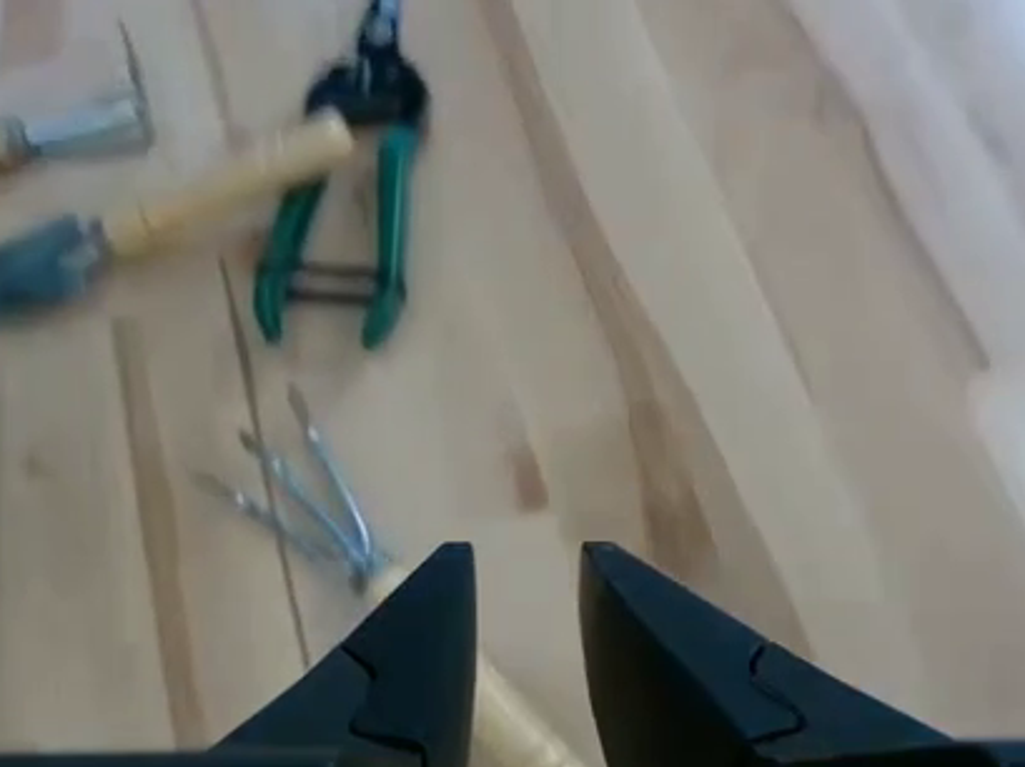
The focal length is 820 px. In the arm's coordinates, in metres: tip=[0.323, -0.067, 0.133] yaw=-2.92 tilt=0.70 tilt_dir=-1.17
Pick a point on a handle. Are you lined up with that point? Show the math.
Handle: at (530, 735)
Where the gripper would land if lowered vertically: (572, 661)
Offset right in the image ≈ -0.013 m
Offset up in the image ≈ -0.021 m
Image right, in the arm's axes = (cos(yaw), sin(yaw)) = (cos(-2.92), sin(-2.92)) = (-0.976, -0.220)
Image up, in the arm's axes = (-sin(yaw), cos(yaw)) = (0.220, -0.976)
Move = offset right × image right + offset up × image up = -0.013 × (-0.976, -0.220) + (-0.021) × (0.220, -0.976) = (0.008, 0.023) m
Goal = tip + move = (0.323, -0.067) + (0.008, 0.023) = (0.331, -0.044) m
Length of the move = √(0.008² + 0.023²) = 0.024 m
Lined up (within 0.02 m)? 0.024 ≥ 0.02, so no
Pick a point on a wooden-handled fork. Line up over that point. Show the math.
Wooden-handled fork: at (332, 527)
Where the gripper would land if lowered vertically: (572, 661)
Offset right in the image ≈ -0.075 m
Offset up in the image ≈ 0.043 m
Image right, in the arm's axes = (cos(yaw), sin(yaw)) = (cos(-2.92), sin(-2.92)) = (-0.976, -0.220)
Image up, in the arm's axes = (-sin(yaw), cos(yaw)) = (0.220, -0.976)
Move = offset right × image right + offset up × image up = -0.075 × (-0.976, -0.220) + 0.043 × (0.220, -0.976) = (0.083, -0.025) m
Goal = tip + move = (0.323, -0.067) + (0.083, -0.025) = (0.406, -0.092) m
Length of the move = √(0.083² + (-0.025)²) = 0.087 m
Lined up before moving (within 0.02 m)? 0.087 ≥ 0.02, so no
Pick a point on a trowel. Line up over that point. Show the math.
Trowel: at (68, 246)
Where the gripper would land if lowered vertically: (572, 661)
Offset right in the image ≈ -0.174 m
Offset up in the image ≈ 0.146 m
Image right, in the arm's axes = (cos(yaw), sin(yaw)) = (cos(-2.92), sin(-2.92)) = (-0.976, -0.220)
Image up, in the arm's axes = (-sin(yaw), cos(yaw)) = (0.220, -0.976)
Move = offset right × image right + offset up × image up = -0.174 × (-0.976, -0.220) + 0.146 × (0.220, -0.976) = (0.202, -0.104) m
Goal = tip + move = (0.323, -0.067) + (0.202, -0.104) = (0.525, -0.171) m
Length of the move = √(0.202² + (-0.104)²) = 0.227 m
Lined up before moving (within 0.02 m)? 0.227 ≥ 0.02, so no
